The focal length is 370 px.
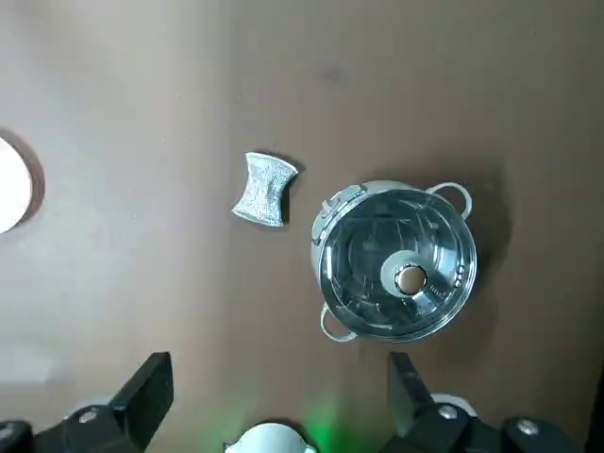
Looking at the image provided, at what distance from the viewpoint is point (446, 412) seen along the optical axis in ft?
0.308

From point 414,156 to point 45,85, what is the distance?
2.123 ft

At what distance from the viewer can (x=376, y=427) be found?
751 millimetres

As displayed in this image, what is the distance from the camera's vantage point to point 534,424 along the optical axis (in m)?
0.088

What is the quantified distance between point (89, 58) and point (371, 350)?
731 millimetres

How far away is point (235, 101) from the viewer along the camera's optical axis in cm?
62.9

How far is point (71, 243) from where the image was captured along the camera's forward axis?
66.2 centimetres

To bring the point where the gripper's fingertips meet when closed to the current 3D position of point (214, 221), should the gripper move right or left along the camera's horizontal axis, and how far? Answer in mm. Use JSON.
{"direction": "left", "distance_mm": 152}

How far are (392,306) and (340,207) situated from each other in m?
0.196

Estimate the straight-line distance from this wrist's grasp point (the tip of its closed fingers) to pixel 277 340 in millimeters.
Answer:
579

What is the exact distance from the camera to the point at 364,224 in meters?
0.636

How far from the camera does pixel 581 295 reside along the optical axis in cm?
71.3

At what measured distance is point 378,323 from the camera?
0.595m

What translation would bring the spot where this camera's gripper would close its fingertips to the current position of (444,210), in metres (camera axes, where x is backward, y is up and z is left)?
(-0.389, 0.080, -0.219)

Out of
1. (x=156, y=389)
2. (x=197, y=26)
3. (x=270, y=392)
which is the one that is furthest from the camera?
(x=270, y=392)

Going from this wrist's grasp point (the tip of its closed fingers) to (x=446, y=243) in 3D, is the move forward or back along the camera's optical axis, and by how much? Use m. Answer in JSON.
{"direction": "forward", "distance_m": 0.412}

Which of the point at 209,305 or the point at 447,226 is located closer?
the point at 447,226

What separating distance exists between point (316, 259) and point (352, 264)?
4.12 inches

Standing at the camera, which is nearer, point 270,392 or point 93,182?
point 93,182

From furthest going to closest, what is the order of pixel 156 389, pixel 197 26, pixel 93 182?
pixel 93 182 > pixel 197 26 > pixel 156 389

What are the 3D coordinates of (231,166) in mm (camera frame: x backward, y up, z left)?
(-648, 109, 127)

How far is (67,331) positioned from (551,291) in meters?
0.939

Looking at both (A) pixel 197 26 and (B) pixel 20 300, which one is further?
(B) pixel 20 300

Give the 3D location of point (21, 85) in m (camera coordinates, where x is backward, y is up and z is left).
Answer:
(-0.613, 0.241, 0.476)

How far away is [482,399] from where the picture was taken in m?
0.747

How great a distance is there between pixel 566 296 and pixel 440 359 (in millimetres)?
276

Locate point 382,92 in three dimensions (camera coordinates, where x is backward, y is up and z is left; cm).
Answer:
(-63.3, 23.7, -13.8)
